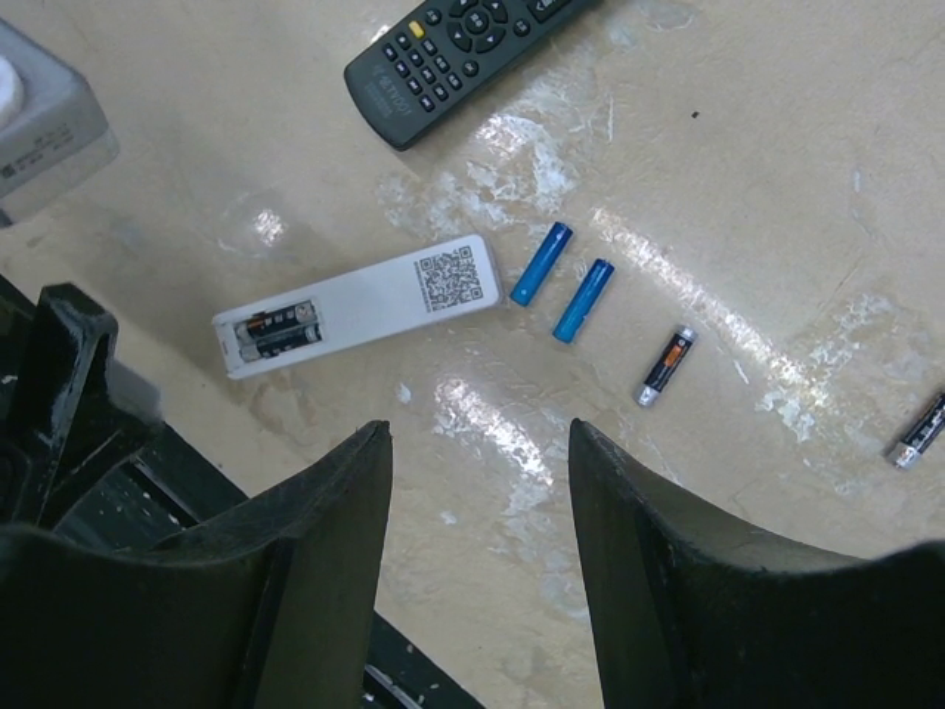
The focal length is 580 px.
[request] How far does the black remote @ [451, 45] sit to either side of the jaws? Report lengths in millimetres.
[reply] 14 mm left
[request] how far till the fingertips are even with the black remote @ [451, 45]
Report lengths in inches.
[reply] 7.7 in
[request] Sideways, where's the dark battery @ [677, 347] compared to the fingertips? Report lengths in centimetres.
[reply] 9.1 cm right
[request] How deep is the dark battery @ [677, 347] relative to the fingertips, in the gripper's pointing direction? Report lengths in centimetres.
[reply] 9.8 cm
